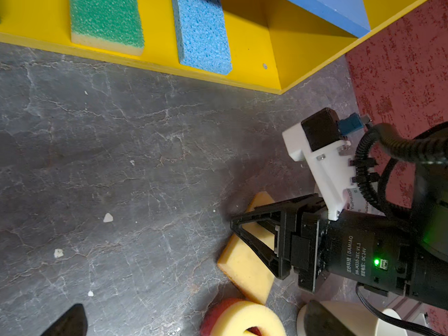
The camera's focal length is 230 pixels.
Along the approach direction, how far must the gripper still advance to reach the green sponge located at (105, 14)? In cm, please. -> ~21.4 centimetres
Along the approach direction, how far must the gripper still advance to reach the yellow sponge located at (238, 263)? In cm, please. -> ~14.1 centimetres
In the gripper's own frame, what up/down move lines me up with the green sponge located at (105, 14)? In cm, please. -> 12.3 centimetres up
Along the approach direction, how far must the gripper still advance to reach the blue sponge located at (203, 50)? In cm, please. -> ~27.5 centimetres
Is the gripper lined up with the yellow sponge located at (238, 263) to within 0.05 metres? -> no
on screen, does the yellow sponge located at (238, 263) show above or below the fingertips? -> above
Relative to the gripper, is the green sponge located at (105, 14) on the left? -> yes
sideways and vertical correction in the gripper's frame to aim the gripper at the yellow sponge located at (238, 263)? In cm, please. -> 5.2 centimetres to the right, then 11.3 centimetres down
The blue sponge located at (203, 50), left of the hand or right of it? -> right
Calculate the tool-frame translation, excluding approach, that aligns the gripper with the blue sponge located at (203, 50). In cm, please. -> 1.5 centimetres to the right, then 9.5 centimetres up
